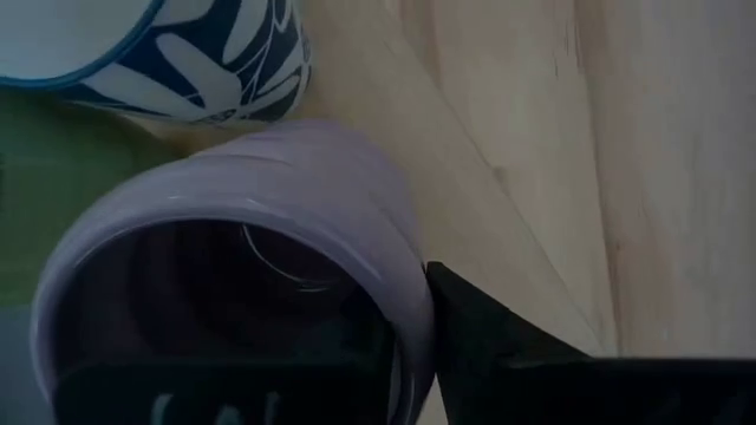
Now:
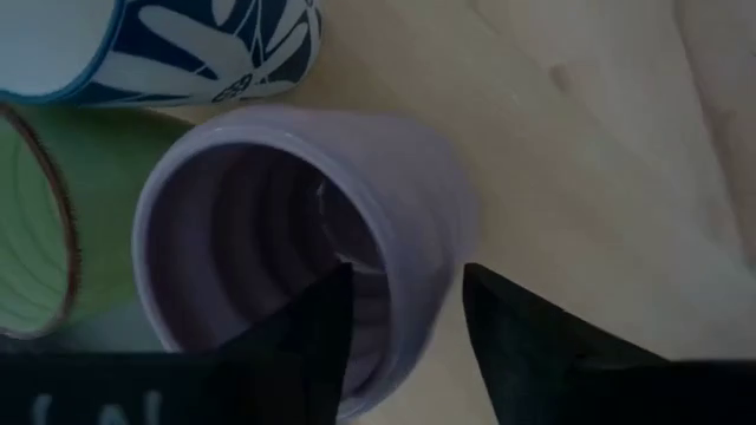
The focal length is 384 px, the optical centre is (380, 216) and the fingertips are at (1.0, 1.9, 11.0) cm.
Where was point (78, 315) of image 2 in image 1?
out of view
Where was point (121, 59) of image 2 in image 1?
[120, 71]
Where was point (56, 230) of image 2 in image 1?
out of view
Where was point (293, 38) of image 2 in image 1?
[284, 87]
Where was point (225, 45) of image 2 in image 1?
[223, 81]
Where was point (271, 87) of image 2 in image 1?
[248, 123]
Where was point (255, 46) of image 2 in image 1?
[249, 88]
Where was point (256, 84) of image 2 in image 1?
[236, 118]
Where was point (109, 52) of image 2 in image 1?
[112, 63]
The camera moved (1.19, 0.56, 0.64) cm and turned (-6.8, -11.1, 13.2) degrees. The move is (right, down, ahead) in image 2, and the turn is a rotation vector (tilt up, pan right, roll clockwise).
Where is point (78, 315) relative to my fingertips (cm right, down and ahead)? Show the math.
Same point in image 1: out of view, so can't triangulate
Estimated depth ≈ 13.1 cm
Right of the camera ≈ -10.5 cm
Down from the camera ≈ 3.4 cm
From the fingertips = (right, down, depth) − fingertips = (-10.5, 3.4, 13.1) − (1.0, 1.9, 11.0) = (-11.5, 1.5, 2.1) cm
Would the fingertips close on that exact spot? no
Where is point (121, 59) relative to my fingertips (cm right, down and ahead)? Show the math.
Same point in image 1: (120, 71)
Lens distortion: small
Corrected for the turn = (120, 71) rotated by (6.8, 11.1, -13.2) degrees = (180, 88)
Disparity in x = 180 − 121 = 59 px
Pixels from centre = 180 − 380 = -200 px
Depth = (focal length × move right − pixels from centre × move ahead) ÷ disparity = (384 × 1.19 − (-200) × 0.64) ÷ 59 = (456.96 − (-128)) ÷ 59 = 584.96 ÷ 59 = 9.9 cm
Right of the camera = (x − centre x) × depth ÷ focal length = (121 − 380) × 9.9 ÷ 384 = -6.7 cm
Down from the camera = (y − centre y) × depth ÷ focal length = (59 − 216) × 9.9 ÷ 384 = -4.0 cm
From the fingertips = (right, down, depth) − fingertips = (-6.7, -4.0, 9.9) − (1.0, 1.9, 11.0) = (-7.7, -5.9, -1.1) cm
Would the fingertips close on that exact spot? no
